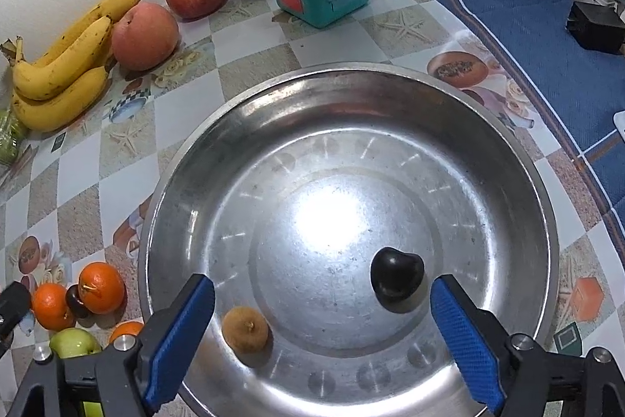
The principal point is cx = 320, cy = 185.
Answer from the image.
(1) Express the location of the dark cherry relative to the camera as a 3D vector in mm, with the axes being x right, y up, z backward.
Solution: [39, -40, -153]
